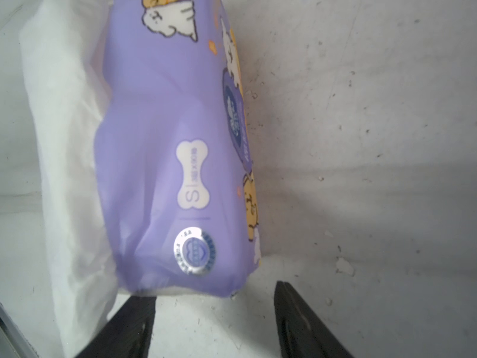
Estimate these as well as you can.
distance, fingertips to the purple pack near x=165, y=139 = 71 mm
